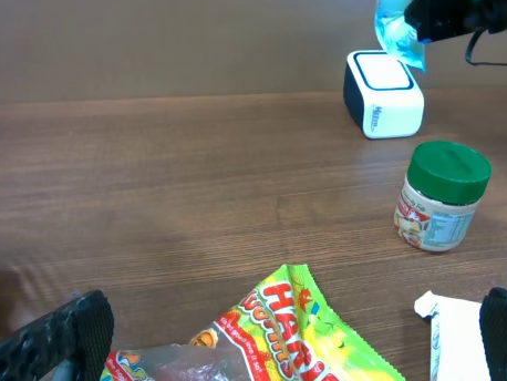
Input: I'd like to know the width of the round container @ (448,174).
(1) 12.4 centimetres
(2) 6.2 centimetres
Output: (2)
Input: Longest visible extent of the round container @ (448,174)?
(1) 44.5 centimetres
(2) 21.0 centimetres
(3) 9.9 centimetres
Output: (3)
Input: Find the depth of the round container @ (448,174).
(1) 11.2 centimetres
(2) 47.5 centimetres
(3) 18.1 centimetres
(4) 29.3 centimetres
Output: (4)
